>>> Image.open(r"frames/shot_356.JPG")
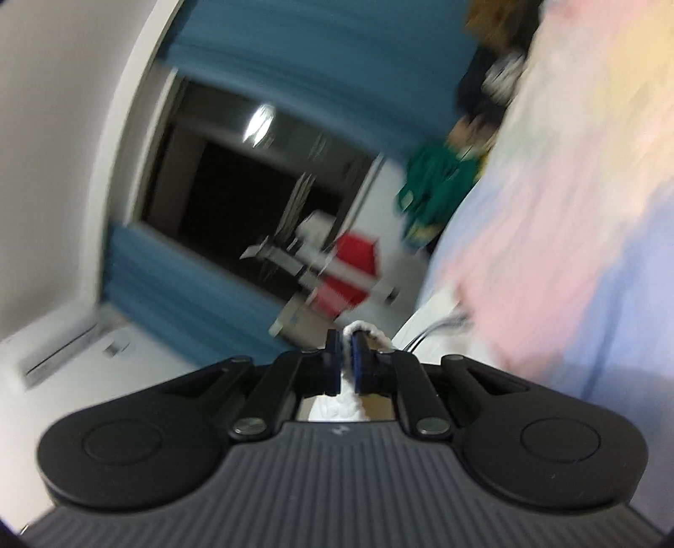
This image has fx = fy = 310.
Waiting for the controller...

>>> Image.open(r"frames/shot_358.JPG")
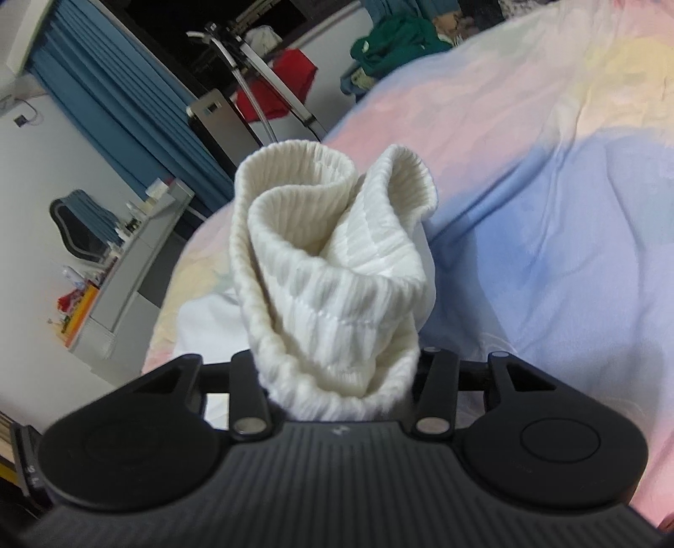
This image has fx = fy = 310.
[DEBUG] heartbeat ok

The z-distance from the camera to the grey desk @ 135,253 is 137 cm.
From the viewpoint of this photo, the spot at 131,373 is 112 cm away.
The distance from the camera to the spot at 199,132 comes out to 99 cm.
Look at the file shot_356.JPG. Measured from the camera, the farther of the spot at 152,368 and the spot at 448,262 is the spot at 152,368.
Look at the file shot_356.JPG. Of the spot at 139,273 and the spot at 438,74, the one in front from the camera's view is the spot at 438,74.
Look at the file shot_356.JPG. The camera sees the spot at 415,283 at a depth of 183 cm.
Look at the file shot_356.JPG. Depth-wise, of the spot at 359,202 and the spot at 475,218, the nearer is the spot at 475,218.
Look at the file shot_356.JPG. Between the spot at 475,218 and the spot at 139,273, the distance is 241 cm.
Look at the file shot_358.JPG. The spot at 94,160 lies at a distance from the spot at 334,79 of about 177 cm.
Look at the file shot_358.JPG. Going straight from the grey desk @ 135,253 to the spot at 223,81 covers 151 cm.
